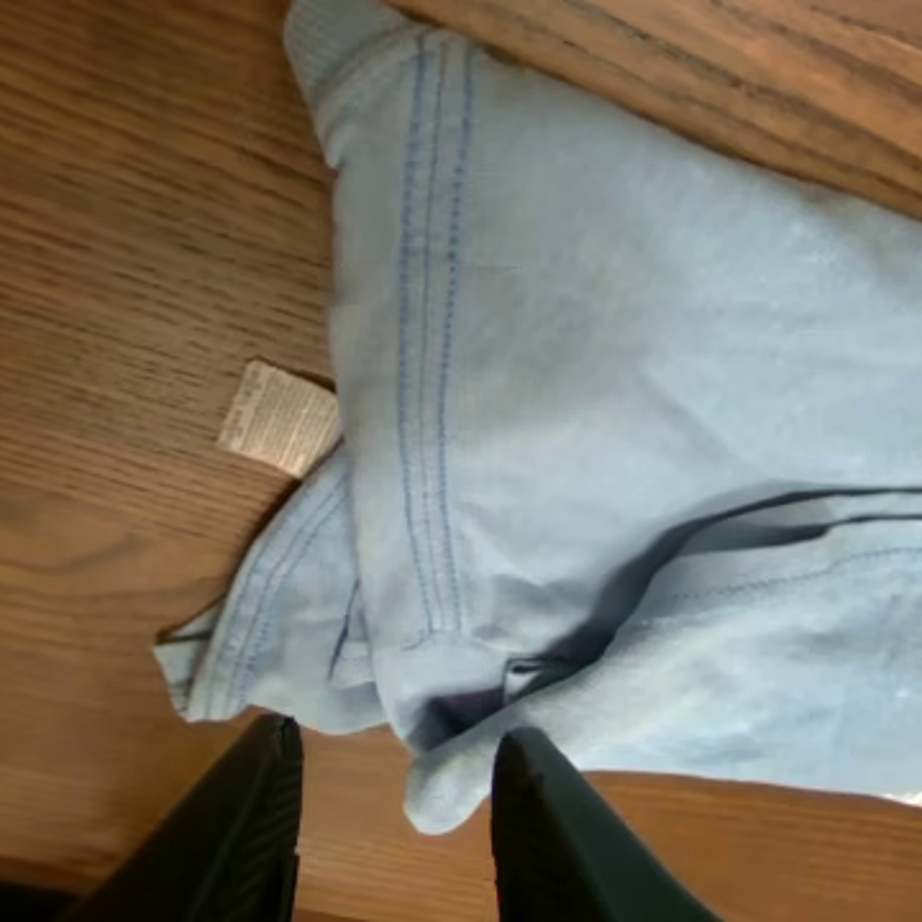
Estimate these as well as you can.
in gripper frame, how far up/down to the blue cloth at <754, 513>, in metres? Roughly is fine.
Move 0.03 metres down.

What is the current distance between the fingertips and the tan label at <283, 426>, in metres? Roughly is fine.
Looks like 0.11 metres.

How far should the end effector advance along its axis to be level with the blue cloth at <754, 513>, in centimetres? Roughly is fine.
10 centimetres ahead.

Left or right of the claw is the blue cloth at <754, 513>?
It's right for the blue cloth at <754, 513>.

